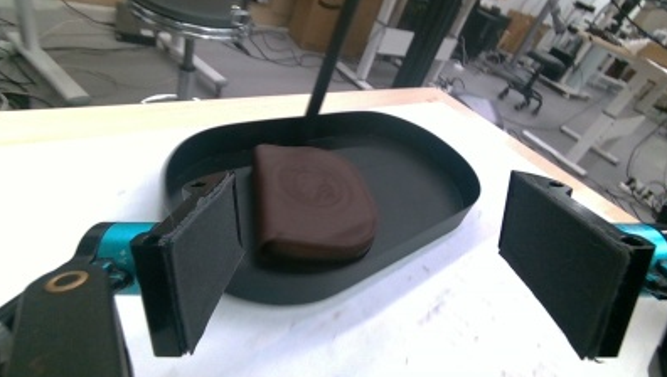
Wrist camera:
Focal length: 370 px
(1) Find which of the point at (570, 66) and the point at (413, 96) lies farther from the camera.
Solution: the point at (570, 66)
(2) How far is the point at (234, 88) located from the point at (42, 47)? Use m. Round it.
Solution: 0.8 m
(3) What depth does the camera see the point at (234, 88) at? Use m. Round it.
Solution: 1.8 m
(4) I'd like the distance from the camera to the point at (42, 47). Use m. Round it.
Solution: 1.5 m
(5) Can you see whether the point at (657, 59) or the point at (197, 61) is farther from the camera?
Solution: the point at (657, 59)
(6) Measure the point at (570, 66) to the point at (197, 61), straight line. Use m. Round it.
Solution: 4.1 m
